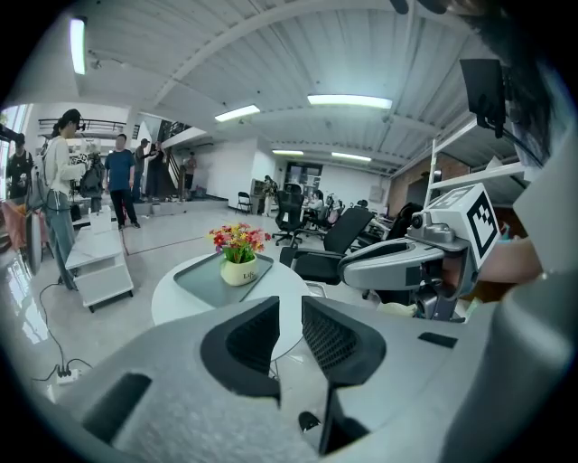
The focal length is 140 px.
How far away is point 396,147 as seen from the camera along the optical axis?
2904mm

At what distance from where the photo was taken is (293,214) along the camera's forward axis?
249.0cm

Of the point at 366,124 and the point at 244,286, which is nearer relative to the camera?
the point at 244,286

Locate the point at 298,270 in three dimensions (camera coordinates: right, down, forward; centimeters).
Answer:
(6.8, 31.9, 102.2)

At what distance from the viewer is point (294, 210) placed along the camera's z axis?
2.443 m

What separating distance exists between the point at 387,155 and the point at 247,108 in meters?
4.221

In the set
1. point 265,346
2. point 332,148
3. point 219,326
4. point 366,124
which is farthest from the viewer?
point 332,148

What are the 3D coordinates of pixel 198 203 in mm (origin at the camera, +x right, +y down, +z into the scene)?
(-2875, -803, 3785)

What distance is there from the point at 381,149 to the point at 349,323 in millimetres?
4949

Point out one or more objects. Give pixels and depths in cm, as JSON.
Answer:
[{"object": "flower", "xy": [239, 253], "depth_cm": 39.3}]

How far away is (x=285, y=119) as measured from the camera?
295.7 cm

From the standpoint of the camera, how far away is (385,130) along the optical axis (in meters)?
2.341

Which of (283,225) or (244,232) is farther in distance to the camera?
(283,225)

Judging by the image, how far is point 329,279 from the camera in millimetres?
1003

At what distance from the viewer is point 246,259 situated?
41.9cm

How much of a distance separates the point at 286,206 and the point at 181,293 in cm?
224.7

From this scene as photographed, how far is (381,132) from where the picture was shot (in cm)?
246.9

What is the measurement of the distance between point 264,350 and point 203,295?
359 millimetres
